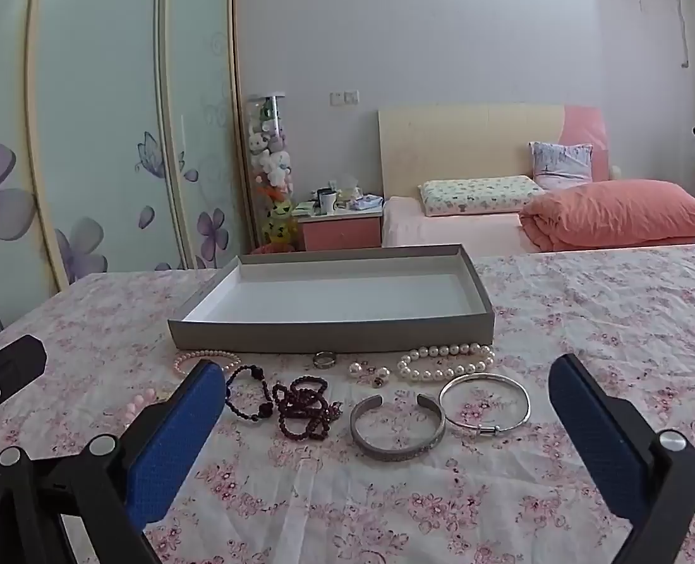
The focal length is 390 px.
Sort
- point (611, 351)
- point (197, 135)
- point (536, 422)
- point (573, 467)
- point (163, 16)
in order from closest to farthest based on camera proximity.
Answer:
point (573, 467) → point (536, 422) → point (611, 351) → point (163, 16) → point (197, 135)

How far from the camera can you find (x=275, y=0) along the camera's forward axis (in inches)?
77.71

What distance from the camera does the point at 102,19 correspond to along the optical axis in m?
0.966

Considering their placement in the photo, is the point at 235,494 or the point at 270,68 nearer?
the point at 235,494

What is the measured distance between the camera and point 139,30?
1199mm

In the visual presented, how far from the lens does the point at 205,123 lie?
6.064 ft

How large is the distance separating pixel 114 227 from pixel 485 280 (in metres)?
1.284

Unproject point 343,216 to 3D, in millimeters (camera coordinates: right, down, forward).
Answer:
(-24, -356, 2102)

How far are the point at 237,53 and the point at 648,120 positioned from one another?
2.867 metres

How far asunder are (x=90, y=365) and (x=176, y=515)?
0.249m

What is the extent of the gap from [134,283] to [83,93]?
0.899 metres

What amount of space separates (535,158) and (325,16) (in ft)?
5.128

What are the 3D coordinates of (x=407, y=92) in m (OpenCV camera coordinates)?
(0.348, -1.139, 2.134)

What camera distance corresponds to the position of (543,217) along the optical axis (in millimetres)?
1344

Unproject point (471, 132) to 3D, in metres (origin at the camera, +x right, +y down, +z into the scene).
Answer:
(0.729, -0.886, 2.112)

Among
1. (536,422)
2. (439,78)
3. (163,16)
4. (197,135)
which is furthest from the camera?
(439,78)

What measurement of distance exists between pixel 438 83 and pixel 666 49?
1.840 m

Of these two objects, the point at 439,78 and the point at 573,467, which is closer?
the point at 573,467

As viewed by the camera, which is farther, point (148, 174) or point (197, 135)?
point (197, 135)

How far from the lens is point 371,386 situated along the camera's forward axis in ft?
1.028

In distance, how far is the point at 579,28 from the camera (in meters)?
1.800

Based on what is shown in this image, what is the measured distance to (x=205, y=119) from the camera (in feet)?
6.070

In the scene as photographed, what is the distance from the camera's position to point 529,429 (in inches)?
9.36
